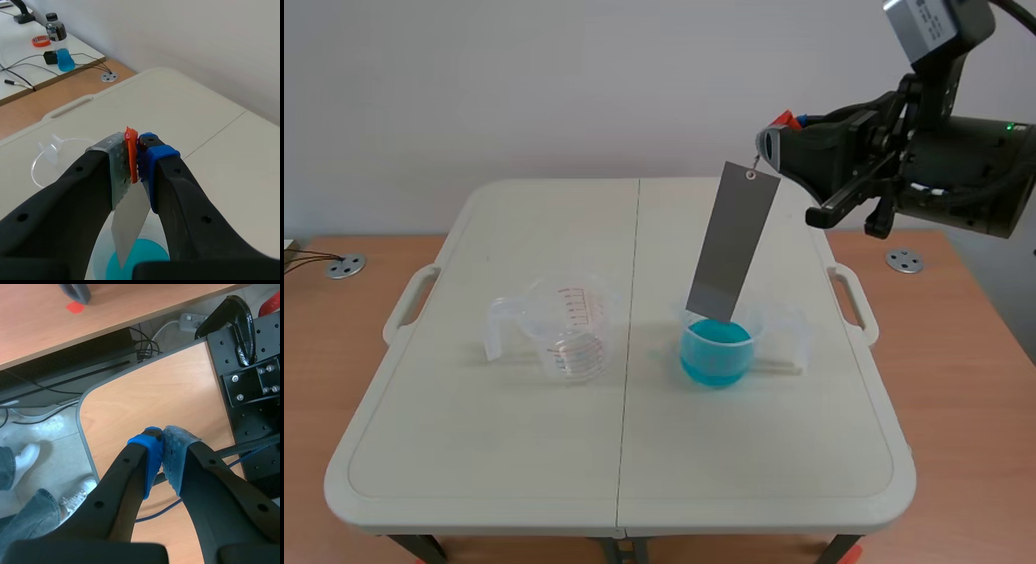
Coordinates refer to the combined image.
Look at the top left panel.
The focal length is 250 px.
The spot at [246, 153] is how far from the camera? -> The distance between the lens and the spot at [246, 153] is 0.430 meters.
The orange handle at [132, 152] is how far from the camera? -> The distance between the lens and the orange handle at [132, 152] is 0.122 meters.
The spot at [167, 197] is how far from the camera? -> The distance between the lens and the spot at [167, 197] is 0.086 meters.
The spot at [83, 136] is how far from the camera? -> The distance between the lens and the spot at [83, 136] is 0.485 meters.
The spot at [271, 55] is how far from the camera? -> The distance between the lens and the spot at [271, 55] is 0.546 meters.
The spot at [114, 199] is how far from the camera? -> The distance between the lens and the spot at [114, 199] is 0.112 meters.
